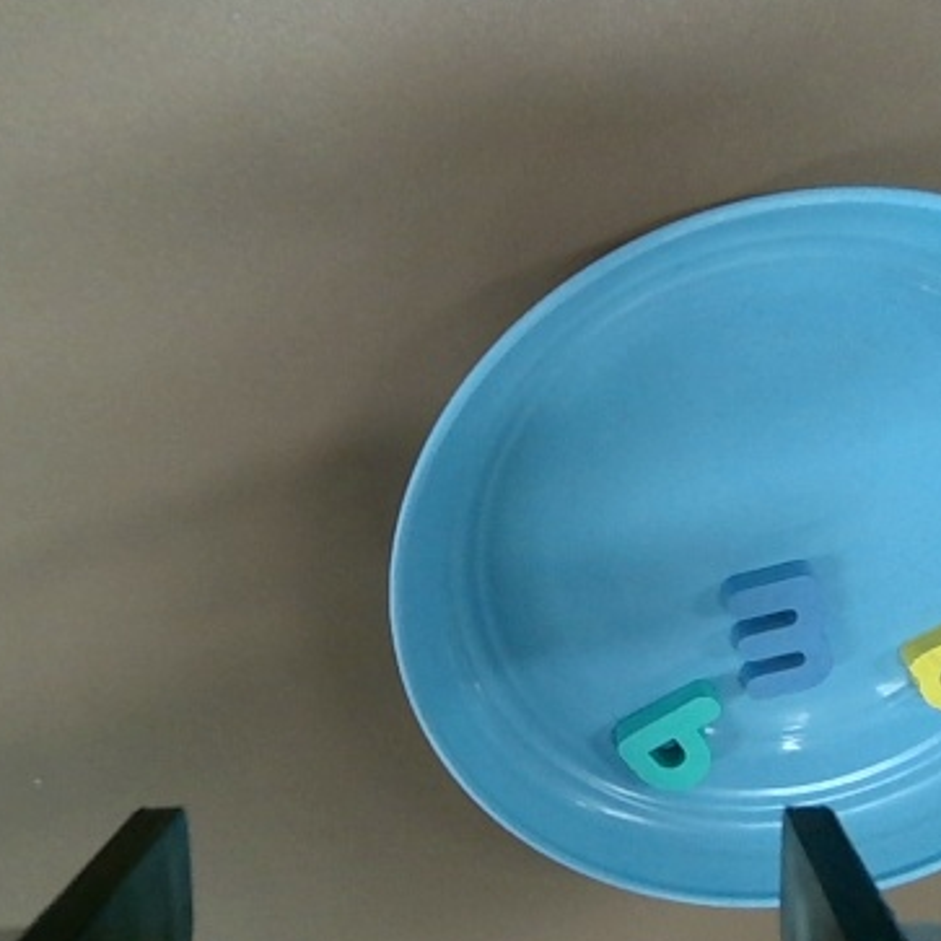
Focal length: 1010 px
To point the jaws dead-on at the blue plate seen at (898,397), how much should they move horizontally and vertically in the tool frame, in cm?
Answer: 9.3 cm right, 6.8 cm up
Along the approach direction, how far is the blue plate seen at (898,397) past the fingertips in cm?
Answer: 8.3 cm
